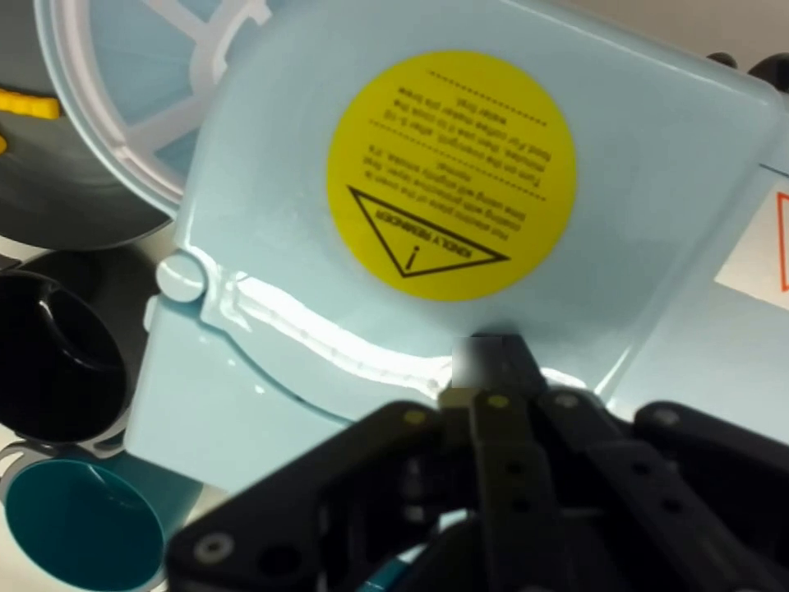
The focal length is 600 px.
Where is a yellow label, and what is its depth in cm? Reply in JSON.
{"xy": [452, 176], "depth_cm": 15.6}
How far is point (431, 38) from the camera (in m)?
0.146
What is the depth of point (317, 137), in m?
0.157
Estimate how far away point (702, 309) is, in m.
0.166
